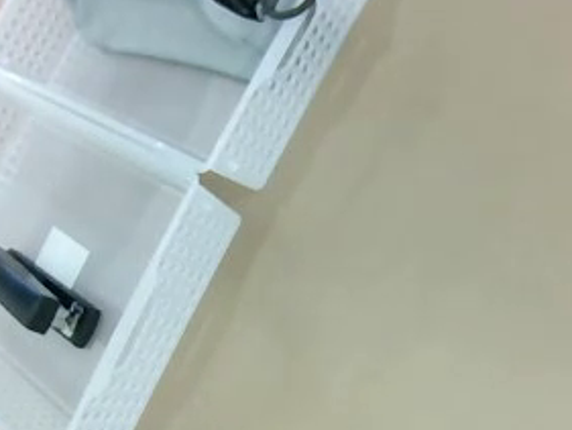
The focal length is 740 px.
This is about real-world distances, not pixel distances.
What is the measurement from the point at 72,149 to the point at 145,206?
10.5 centimetres

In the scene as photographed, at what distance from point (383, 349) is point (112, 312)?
21.1 cm

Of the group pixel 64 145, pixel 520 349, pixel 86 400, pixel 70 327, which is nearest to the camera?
pixel 520 349

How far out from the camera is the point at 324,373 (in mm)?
443

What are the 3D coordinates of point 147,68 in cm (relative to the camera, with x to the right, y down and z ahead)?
(-11.2, -12.0, 58.6)

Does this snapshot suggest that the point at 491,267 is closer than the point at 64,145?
Yes

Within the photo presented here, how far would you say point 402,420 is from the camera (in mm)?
412

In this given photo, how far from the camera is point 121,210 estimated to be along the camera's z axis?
553 millimetres

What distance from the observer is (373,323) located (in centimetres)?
43.8

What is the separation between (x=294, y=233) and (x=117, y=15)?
9.36 inches

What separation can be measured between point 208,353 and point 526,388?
0.210 m

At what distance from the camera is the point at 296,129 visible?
505 millimetres

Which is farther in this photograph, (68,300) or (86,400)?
(68,300)

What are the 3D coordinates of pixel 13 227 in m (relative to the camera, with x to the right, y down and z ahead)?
(-0.234, 0.007, 0.608)

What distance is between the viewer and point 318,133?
495 mm

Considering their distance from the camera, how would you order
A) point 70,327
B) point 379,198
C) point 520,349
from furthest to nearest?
1. point 70,327
2. point 379,198
3. point 520,349

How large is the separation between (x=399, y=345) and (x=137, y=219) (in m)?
0.225

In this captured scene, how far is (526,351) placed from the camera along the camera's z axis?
1.282ft

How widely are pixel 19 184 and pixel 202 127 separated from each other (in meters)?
0.192

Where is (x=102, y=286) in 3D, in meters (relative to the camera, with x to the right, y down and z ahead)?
(-0.137, 0.052, 0.542)

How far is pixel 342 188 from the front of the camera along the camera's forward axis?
18.65 inches

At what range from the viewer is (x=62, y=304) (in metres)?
0.535
